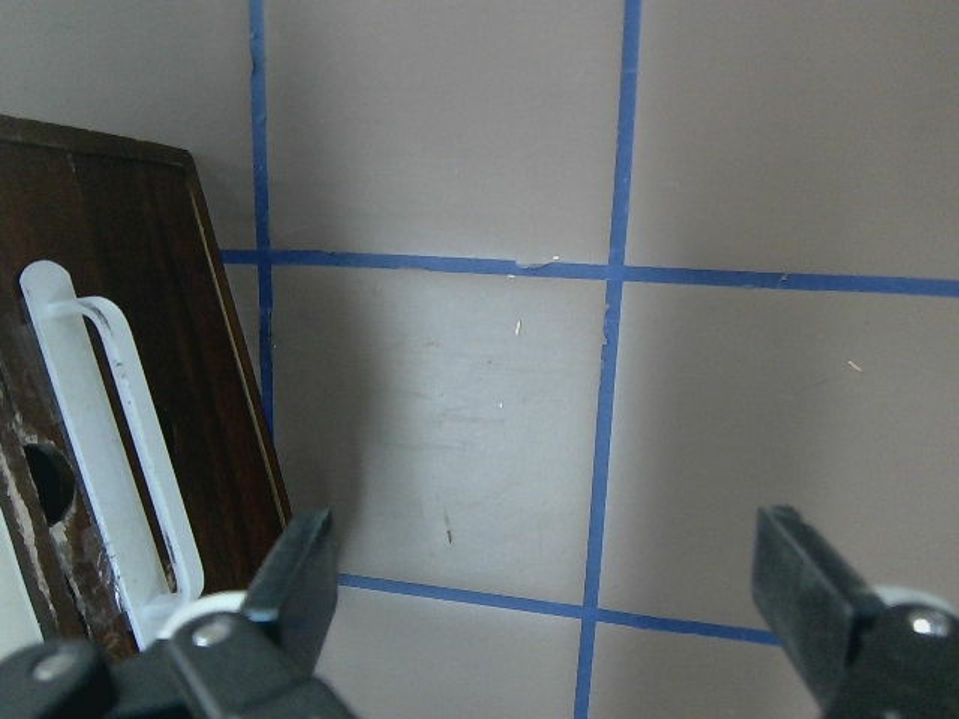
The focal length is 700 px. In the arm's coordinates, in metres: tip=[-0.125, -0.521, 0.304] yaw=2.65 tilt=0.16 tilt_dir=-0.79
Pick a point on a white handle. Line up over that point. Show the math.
White handle: pixel (57, 313)
Going straight down, the gripper lands at: (591, 344)
Offset right in the picture ~ -0.242 m
Offset up in the picture ~ 0.035 m
Picture right, in the arm's axes = (cos(yaw), sin(yaw)) = (cos(2.65), sin(2.65)) = (-0.882, 0.472)
Picture up, in the arm's axes = (-sin(yaw), cos(yaw)) = (-0.472, -0.882)
Move = offset right * picture right + offset up * picture up = -0.242 * (-0.882, 0.472) + 0.035 * (-0.472, -0.882) = (0.197, -0.145) m
Target = tip + move = (-0.125, -0.521) + (0.197, -0.145) = (0.072, -0.666) m
Distance to move = sqrt(0.197**2 + (-0.145)**2) = 0.245 m
Already lined up (within 0.02 m)? 0.245 >= 0.02, so no
